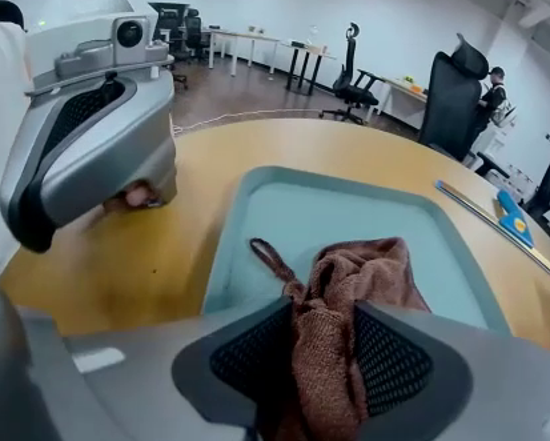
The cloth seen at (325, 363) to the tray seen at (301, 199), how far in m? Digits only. 0.142
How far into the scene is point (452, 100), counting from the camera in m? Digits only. 0.657
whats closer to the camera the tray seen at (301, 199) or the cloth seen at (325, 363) cloth
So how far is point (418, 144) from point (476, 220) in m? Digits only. 0.253
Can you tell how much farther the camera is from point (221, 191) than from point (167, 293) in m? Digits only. 0.066
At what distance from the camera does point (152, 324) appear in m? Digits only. 0.112
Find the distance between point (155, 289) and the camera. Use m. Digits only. 0.126
